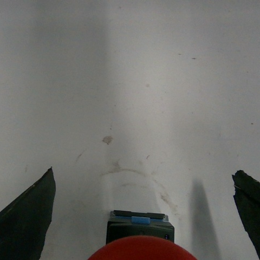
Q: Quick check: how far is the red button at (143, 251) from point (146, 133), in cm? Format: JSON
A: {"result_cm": 7.3}
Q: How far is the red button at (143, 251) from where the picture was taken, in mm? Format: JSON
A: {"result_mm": 65}
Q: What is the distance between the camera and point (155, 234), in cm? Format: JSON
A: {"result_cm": 10.0}
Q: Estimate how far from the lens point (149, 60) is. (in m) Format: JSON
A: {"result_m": 0.141}
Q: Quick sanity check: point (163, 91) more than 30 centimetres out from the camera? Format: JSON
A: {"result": false}
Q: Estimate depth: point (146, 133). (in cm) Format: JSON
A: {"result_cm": 12.8}
